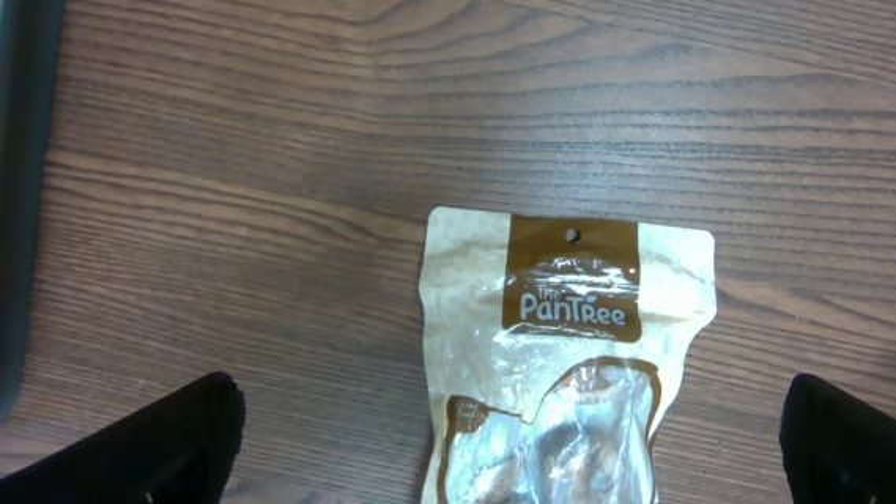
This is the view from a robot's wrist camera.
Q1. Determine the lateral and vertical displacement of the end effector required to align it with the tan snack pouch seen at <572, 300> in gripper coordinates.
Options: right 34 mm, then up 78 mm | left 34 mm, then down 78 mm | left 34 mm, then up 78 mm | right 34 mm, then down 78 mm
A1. right 34 mm, then down 78 mm

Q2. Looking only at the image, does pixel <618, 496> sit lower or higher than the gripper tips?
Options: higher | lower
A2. lower

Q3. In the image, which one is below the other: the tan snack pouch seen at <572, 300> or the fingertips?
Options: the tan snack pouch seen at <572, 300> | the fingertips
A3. the fingertips

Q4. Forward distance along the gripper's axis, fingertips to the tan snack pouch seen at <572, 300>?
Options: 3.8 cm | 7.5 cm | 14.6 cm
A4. 14.6 cm

